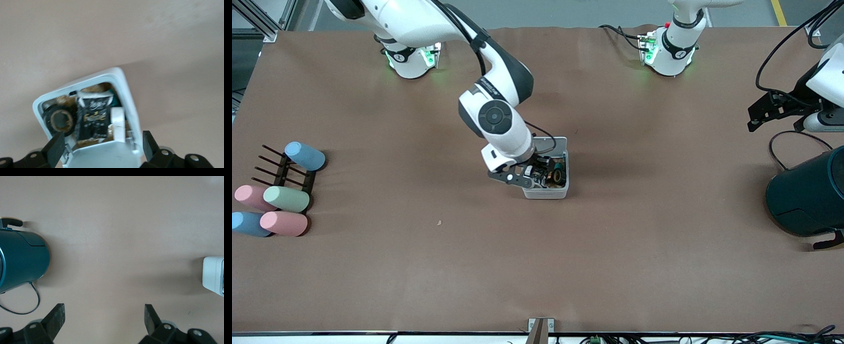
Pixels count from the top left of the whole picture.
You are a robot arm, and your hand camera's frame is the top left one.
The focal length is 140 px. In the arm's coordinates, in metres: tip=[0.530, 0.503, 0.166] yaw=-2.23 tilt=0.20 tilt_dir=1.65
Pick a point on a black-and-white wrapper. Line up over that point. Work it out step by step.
Black-and-white wrapper: at (93, 119)
Where the gripper would land: (113, 106)
Gap right in the picture ≈ -0.036 m
Gap up in the picture ≈ -0.023 m
Picture right, in the arm's axes = (cos(yaw), sin(yaw)) = (cos(-2.23), sin(-2.23)) = (-0.612, -0.790)
Picture up, in the arm's axes = (-sin(yaw), cos(yaw)) = (0.790, -0.612)
Move = gap right × picture right + gap up × picture up = -0.036 × (-0.612, -0.790) + (-0.023) × (0.790, -0.612) = (0.004, 0.043) m
Goal = tip + move = (0.530, 0.503) + (0.004, 0.043) = (0.534, 0.546) m
Distance to move = √(0.004² + 0.043²) = 0.043 m
Lined up before moving (within 0.02 m)? 0.043 ≥ 0.02, so no
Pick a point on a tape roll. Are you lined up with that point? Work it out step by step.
Tape roll: at (59, 120)
Where the gripper would land: (113, 106)
Gap right in the picture ≈ -0.093 m
Gap up in the picture ≈ -0.023 m
Picture right, in the arm's axes = (cos(yaw), sin(yaw)) = (cos(-2.23), sin(-2.23)) = (-0.612, -0.790)
Picture up, in the arm's axes = (-sin(yaw), cos(yaw)) = (0.790, -0.612)
Move = gap right × picture right + gap up × picture up = -0.093 × (-0.612, -0.790) + (-0.023) × (0.790, -0.612) = (0.039, 0.088) m
Goal = tip + move = (0.530, 0.503) + (0.039, 0.088) = (0.569, 0.591) m
Distance to move = √(0.039² + 0.088²) = 0.096 m
Lined up (within 0.02 m)? 0.096 ≥ 0.02, so no
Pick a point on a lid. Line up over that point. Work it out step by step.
Lid: at (105, 157)
Where the gripper would land: (113, 106)
Gap right in the picture ≈ -0.013 m
Gap up in the picture ≈ -0.094 m
Picture right, in the arm's axes = (cos(yaw), sin(yaw)) = (cos(-2.23), sin(-2.23)) = (-0.612, -0.790)
Picture up, in the arm's axes = (-sin(yaw), cos(yaw)) = (0.790, -0.612)
Move = gap right × picture right + gap up × picture up = -0.013 × (-0.612, -0.790) + (-0.094) × (0.790, -0.612) = (-0.066, 0.068) m
Goal = tip + move = (0.530, 0.503) + (-0.066, 0.068) = (0.464, 0.571) m
Distance to move = √((-0.066)² + 0.068²) = 0.095 m
Lined up before moving (within 0.02 m)? 0.095 ≥ 0.02, so no
